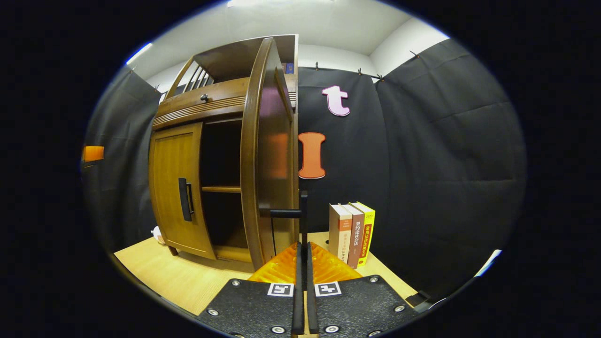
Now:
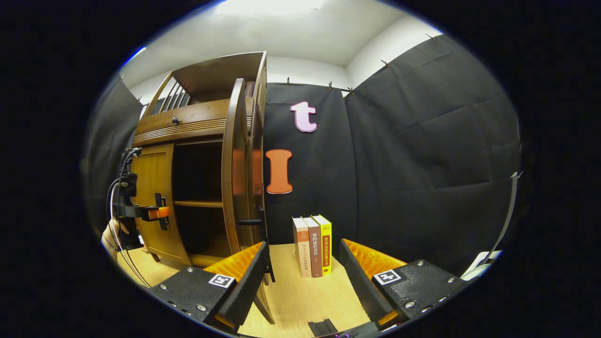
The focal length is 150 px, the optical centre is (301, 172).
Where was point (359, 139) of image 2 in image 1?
[392, 126]
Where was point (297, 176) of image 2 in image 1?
[330, 161]
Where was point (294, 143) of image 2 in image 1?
[327, 127]
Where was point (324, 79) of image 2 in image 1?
[351, 65]
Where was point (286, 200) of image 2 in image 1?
[318, 186]
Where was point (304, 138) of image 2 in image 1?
[337, 122]
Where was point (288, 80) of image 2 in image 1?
[316, 64]
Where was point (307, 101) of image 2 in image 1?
[338, 85]
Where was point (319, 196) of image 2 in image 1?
[351, 182]
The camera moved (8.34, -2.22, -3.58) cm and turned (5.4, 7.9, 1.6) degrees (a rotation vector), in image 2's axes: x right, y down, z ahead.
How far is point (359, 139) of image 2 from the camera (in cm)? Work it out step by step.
Match in image 1: (392, 126)
Lens distortion: too large to triangulate
Estimated depth ≈ 109.6 cm
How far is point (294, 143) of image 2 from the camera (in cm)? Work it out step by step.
Match in image 1: (327, 127)
Lens distortion: too large to triangulate
Estimated depth ≈ 104.4 cm
